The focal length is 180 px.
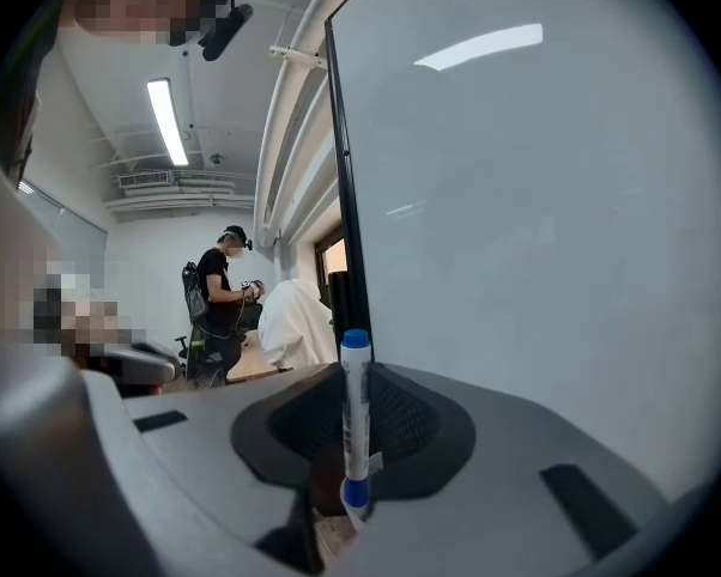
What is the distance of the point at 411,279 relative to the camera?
0.388 ft

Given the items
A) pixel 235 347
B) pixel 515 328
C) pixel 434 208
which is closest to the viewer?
pixel 515 328

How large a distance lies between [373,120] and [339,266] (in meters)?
1.843

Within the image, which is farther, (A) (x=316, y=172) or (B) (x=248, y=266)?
(B) (x=248, y=266)

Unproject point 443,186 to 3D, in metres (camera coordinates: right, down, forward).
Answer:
(0.049, -0.059, 0.091)

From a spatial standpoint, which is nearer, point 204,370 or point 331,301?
point 331,301

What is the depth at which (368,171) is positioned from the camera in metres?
0.135

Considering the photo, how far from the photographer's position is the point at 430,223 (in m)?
0.102

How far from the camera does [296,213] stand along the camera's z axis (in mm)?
1861

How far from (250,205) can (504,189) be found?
11.107 feet

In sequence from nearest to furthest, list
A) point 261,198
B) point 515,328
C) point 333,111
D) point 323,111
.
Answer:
point 515,328 < point 333,111 < point 323,111 < point 261,198

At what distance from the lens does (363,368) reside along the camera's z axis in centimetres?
10.5

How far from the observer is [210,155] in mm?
1702

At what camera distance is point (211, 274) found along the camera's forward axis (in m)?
1.043

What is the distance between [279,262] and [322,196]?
5.394ft

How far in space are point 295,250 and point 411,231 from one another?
8.102 ft

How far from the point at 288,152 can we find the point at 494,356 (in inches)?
62.25

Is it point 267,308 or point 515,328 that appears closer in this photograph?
point 515,328

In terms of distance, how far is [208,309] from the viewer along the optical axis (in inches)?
42.75

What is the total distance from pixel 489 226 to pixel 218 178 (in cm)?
350.3

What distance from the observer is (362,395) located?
107mm

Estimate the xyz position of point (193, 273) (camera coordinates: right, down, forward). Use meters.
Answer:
(-1.181, -0.088, 1.009)

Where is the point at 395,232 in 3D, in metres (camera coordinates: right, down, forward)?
(0.025, -0.039, 0.123)
